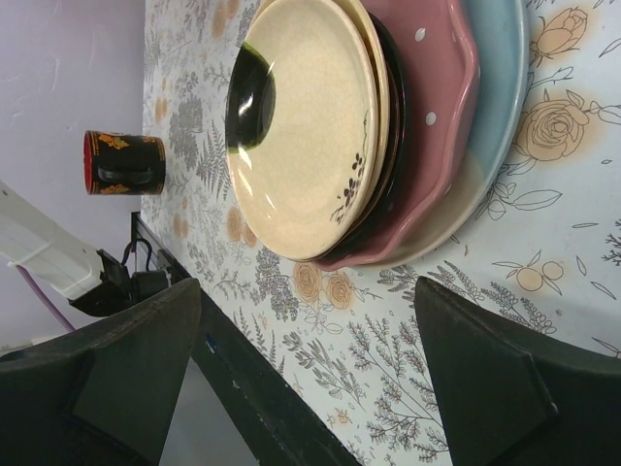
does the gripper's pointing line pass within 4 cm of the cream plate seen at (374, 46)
No.
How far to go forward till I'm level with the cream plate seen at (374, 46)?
0.092 m forward.
